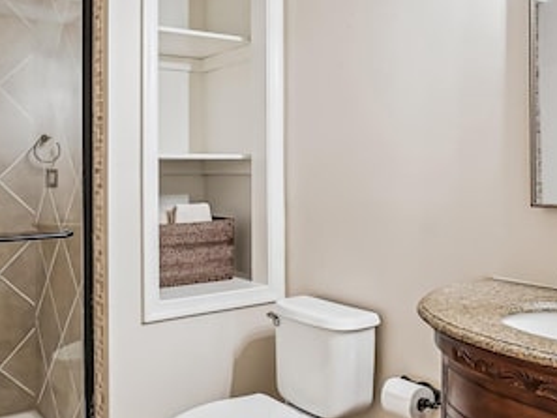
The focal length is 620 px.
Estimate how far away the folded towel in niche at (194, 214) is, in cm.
267.7
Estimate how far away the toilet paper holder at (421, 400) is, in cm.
193.4
